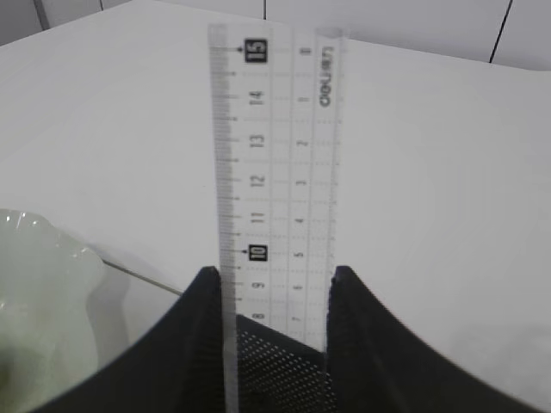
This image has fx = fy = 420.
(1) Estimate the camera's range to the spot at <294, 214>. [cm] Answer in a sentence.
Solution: I'd say 10.5cm.
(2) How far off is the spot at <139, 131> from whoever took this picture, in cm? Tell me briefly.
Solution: Depth: 47.5cm.
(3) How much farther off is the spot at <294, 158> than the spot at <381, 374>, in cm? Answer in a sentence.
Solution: That's about 3.0cm.
